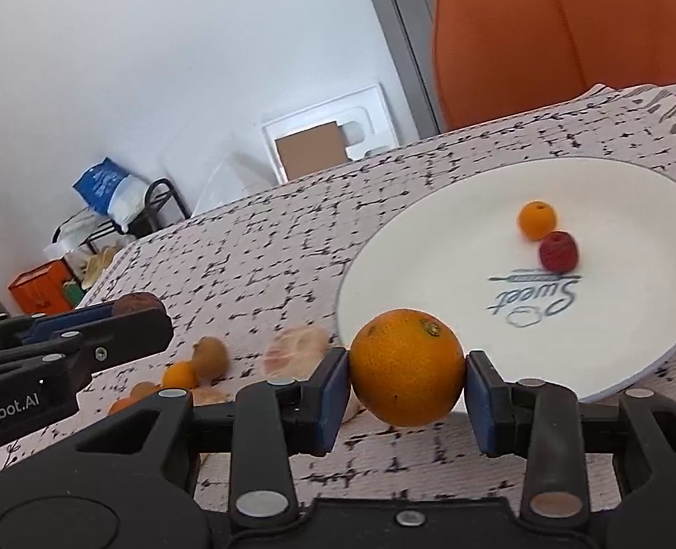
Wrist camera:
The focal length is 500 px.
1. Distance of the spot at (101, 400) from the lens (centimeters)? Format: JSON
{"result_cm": 35.7}
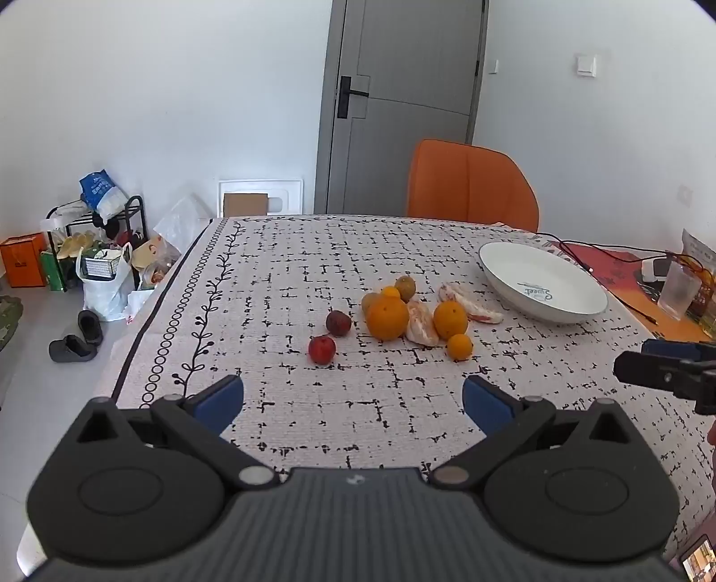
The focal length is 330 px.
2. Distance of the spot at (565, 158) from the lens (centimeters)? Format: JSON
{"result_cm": 105.5}
